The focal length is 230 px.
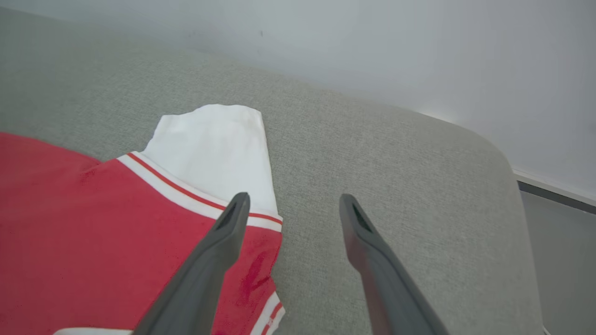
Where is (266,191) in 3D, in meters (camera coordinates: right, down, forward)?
(-0.027, 0.023, 0.215)

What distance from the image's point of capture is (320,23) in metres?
0.452

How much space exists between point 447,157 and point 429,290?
0.162 metres

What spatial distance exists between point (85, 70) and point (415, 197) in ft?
1.353

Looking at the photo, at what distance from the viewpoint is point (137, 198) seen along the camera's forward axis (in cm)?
19.7

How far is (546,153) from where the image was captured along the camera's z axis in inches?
22.01

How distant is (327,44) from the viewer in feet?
1.604

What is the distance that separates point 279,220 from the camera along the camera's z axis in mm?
206

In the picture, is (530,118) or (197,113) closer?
(197,113)

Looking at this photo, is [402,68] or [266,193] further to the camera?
[402,68]

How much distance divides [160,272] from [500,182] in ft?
1.272

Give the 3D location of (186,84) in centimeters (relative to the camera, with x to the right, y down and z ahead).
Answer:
(-13.1, -9.9, 27.5)

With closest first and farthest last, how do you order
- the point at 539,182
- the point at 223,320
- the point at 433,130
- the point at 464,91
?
the point at 223,320 → the point at 433,130 → the point at 464,91 → the point at 539,182

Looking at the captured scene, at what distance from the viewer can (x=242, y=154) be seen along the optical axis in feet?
0.749

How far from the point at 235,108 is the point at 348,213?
0.652 feet

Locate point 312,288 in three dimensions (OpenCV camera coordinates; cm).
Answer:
(1.4, 10.0, 18.8)

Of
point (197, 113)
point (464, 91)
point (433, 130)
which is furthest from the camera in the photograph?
point (464, 91)

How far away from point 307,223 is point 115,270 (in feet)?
0.505

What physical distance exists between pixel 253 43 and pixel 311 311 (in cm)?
55.7

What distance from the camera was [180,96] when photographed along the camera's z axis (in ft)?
0.862

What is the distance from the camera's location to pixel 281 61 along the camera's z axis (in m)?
0.563

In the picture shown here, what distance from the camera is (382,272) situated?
0.072m
